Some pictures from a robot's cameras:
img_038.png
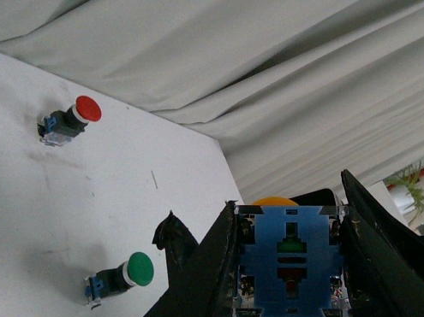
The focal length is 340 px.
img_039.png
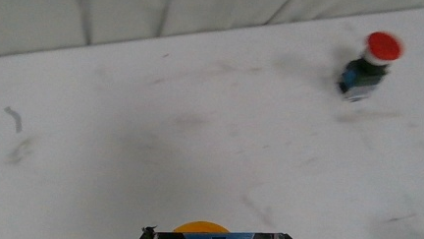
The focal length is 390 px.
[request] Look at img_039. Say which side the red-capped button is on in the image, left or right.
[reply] right
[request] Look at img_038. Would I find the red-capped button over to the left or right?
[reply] left
